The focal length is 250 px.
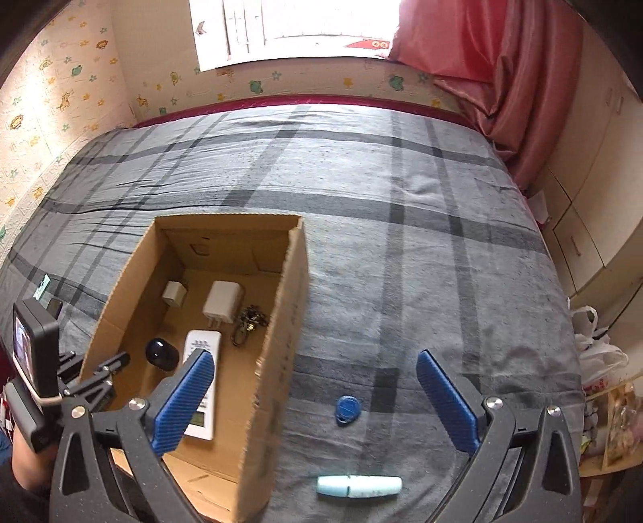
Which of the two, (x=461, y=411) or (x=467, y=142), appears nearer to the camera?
(x=461, y=411)

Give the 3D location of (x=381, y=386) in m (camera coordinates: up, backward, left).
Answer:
(-0.124, -0.261, -0.075)

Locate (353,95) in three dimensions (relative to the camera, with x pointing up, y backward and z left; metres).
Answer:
(0.885, -0.952, -0.177)

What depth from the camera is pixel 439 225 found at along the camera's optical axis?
0.401m

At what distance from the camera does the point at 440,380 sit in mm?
88

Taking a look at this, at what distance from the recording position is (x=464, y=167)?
0.510 meters

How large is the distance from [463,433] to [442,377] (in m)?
0.028

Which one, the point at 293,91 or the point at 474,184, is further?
the point at 293,91

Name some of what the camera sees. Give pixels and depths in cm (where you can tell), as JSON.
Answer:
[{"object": "white remote", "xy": [209, 410], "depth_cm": 23.3}, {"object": "pink curtain", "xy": [494, 81]}, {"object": "small white charger", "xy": [174, 293], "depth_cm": 31.7}, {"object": "keychain", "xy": [246, 322], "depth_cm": 30.5}, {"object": "light-blue tube", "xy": [357, 486], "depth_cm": 18.0}, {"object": "open cardboard box", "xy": [281, 322], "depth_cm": 20.5}]

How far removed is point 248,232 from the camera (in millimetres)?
286

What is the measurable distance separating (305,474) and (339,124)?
2.594 feet

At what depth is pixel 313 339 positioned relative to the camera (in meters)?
0.299

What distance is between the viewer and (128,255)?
1.324 feet

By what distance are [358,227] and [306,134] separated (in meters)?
0.387

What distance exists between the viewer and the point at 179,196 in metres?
0.498

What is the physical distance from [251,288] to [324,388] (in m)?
0.171

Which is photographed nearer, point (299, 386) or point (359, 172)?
point (299, 386)

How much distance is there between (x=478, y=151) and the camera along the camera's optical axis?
55.1cm
